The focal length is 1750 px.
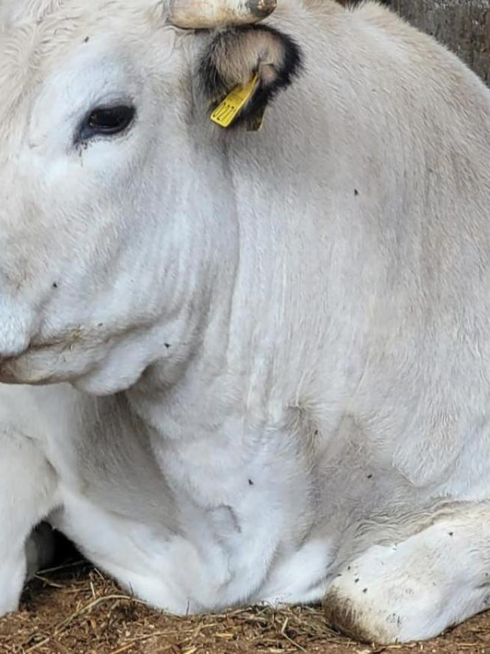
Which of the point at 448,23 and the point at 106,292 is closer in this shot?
the point at 106,292

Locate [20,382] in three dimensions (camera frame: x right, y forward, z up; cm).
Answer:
(-49, 384, -12)

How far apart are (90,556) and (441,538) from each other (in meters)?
1.00

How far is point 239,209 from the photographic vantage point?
166 inches

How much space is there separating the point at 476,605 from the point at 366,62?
144 centimetres

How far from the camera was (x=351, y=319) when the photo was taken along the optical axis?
14.3ft

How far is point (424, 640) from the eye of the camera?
4.13 metres

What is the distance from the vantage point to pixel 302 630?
4296 mm

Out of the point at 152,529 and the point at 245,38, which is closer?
the point at 245,38

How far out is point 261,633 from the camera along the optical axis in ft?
14.0

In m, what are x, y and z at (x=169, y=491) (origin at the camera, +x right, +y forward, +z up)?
(-0.19, 4.47, -0.42)

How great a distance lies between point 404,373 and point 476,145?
746mm

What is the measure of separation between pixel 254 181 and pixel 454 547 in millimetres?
1005

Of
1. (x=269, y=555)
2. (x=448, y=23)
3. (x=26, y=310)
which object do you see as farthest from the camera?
(x=448, y=23)

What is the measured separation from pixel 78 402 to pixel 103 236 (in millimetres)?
910

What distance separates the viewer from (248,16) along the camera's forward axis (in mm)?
3859

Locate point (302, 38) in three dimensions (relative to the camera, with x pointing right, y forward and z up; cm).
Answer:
(15, 453, 74)

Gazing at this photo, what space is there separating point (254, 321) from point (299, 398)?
0.23 meters

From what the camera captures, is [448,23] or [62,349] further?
[448,23]

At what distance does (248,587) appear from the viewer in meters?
4.44

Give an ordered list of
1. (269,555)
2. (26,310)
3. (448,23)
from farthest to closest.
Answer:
(448,23) > (269,555) > (26,310)

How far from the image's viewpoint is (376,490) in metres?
4.42

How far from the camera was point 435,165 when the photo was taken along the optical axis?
15.2ft
